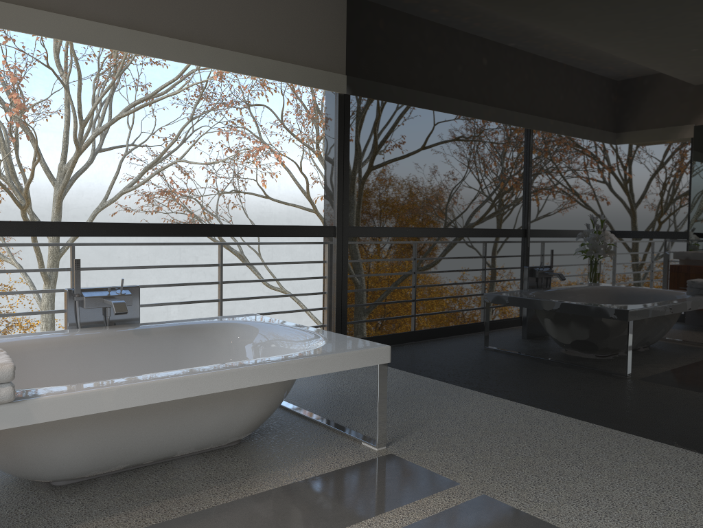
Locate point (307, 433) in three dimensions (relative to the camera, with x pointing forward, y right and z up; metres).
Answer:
(3.17, -0.23, -0.91)

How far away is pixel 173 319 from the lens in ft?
18.9

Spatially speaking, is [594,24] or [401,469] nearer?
[401,469]

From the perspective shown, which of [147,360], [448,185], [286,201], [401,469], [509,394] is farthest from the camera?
[286,201]

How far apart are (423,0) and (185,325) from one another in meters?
2.80

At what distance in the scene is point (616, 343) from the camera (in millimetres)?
3290

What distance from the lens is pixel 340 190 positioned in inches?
201

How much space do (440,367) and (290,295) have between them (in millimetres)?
4604

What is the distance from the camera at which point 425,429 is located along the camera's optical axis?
10.7ft

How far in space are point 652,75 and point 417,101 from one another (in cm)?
170

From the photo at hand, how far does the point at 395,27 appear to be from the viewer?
181 inches

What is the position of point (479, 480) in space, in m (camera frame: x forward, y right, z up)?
(2.61, 0.55, -0.95)

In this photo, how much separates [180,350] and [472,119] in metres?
2.35

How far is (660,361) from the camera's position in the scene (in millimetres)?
3107

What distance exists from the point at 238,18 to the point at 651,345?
3476mm

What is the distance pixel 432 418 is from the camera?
346 centimetres

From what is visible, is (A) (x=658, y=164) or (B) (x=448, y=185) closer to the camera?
(A) (x=658, y=164)

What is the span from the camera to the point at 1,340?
2.95 metres

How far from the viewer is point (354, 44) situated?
497cm

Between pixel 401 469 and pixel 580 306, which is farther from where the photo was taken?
pixel 580 306

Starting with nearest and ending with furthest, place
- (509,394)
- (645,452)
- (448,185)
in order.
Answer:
(645,452)
(509,394)
(448,185)

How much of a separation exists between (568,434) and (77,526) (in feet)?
7.75

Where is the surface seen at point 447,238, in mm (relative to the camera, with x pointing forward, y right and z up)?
(4223, 664, 132)
